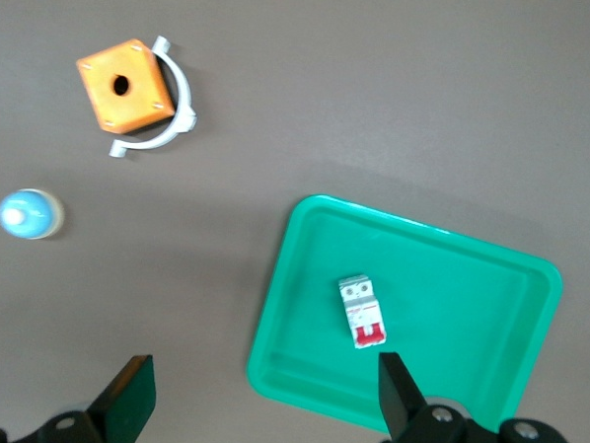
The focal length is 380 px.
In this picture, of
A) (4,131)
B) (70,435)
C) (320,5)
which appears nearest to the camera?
(70,435)

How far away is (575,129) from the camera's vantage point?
17.78 inches

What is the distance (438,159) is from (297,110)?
0.590 ft

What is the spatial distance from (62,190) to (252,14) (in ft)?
1.057

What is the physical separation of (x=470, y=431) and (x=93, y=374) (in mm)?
539

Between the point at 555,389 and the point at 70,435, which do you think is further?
the point at 555,389

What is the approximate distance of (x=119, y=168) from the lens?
0.475 metres

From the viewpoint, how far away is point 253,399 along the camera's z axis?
0.505 m

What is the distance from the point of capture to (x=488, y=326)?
0.481m

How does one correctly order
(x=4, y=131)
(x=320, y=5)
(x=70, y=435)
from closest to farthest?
1. (x=70, y=435)
2. (x=320, y=5)
3. (x=4, y=131)

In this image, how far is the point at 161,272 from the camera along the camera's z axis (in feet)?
1.603

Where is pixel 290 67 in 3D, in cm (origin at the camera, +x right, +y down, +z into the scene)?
(-0.5, -18.4, 45.4)

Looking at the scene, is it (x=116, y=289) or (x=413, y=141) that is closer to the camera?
(x=413, y=141)

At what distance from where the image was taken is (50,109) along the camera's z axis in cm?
46.9

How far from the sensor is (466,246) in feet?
1.455

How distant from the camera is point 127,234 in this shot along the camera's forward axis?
0.484 meters

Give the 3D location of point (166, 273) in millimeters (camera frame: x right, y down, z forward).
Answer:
(-166, 67, 489)

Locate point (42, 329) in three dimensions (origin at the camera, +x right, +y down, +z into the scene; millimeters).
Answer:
(-337, 144, 503)

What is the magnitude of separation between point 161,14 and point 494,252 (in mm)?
485

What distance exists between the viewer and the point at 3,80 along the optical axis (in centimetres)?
46.6

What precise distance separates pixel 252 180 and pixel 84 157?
21.4 cm

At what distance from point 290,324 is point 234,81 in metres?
0.309
